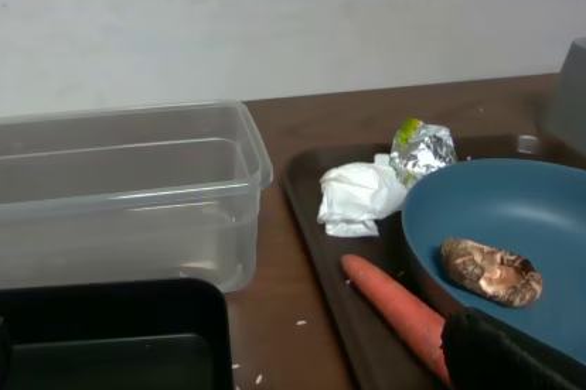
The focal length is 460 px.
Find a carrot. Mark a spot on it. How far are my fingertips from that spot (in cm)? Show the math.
Where the fingertips would meet: pixel (224, 334), depth ≈ 9.5 cm
Carrot: pixel (412, 318), depth ≈ 27.3 cm
Forward = object depth - fingertip depth = 27.3 - 9.5 = 17.8 cm
Right of the fingertips ≈ 11.1 cm
Down from the fingertips ≈ 5.4 cm
Straight-line distance = sqrt(forward^2 + right^2 + down^2) = sqrt(17.8^2 + 11.1^2 + 5.4^2) = 21.7 cm
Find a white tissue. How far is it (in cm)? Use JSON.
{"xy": [364, 192], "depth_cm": 39.8}
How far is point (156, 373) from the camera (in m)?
0.272
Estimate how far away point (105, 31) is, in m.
0.555
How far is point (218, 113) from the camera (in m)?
0.376
